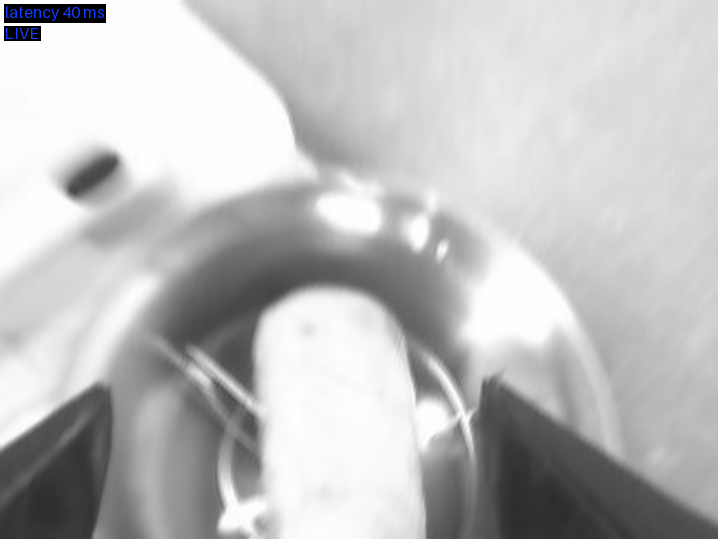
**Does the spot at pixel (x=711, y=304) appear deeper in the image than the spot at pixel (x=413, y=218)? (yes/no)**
Yes.

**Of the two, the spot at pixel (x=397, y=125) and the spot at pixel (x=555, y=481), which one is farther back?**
spot at pixel (x=397, y=125)

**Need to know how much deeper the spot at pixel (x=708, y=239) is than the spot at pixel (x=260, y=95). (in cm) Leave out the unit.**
10.2

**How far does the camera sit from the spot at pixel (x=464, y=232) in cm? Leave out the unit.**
24.2

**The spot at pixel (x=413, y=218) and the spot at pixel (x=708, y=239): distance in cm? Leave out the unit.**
23.4

